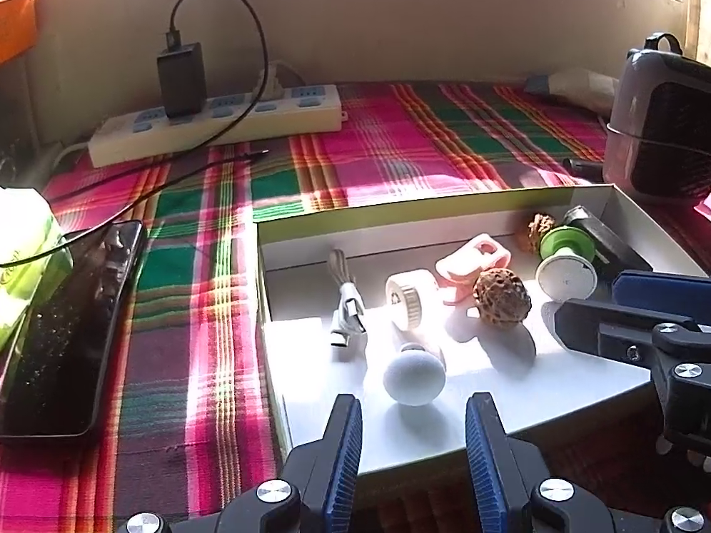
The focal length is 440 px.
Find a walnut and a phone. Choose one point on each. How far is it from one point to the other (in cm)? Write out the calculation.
Walnut: at (502, 297), depth ≈ 20.8 cm
Phone: at (61, 349), depth ≈ 17.6 cm
Difference in the image plane ≈ 22.9 cm
Depth difference = 20.8 - 17.6 = 3.2 cm
Distance = √(difference in the image plane² + depth difference²) = √(22.9² + 3.2²) = 23.1 cm
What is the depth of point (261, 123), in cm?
36.2
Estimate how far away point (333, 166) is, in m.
0.33
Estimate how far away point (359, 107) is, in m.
0.44
